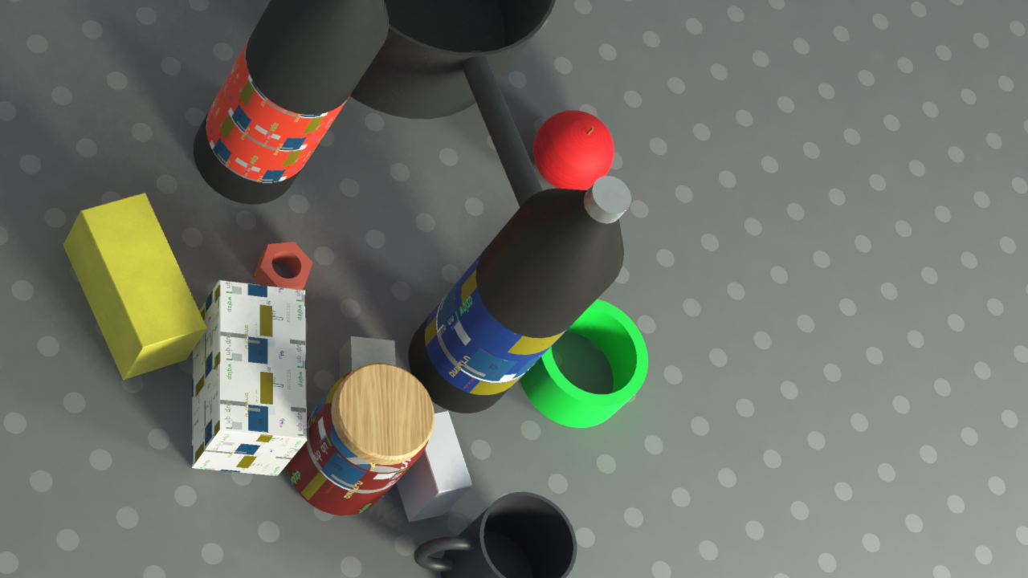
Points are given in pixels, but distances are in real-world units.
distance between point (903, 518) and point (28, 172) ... 79cm
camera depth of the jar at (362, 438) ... 181cm
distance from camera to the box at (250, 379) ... 184cm
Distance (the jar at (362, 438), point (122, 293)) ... 22cm
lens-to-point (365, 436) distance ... 181cm
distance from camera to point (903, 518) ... 211cm
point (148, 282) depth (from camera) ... 186cm
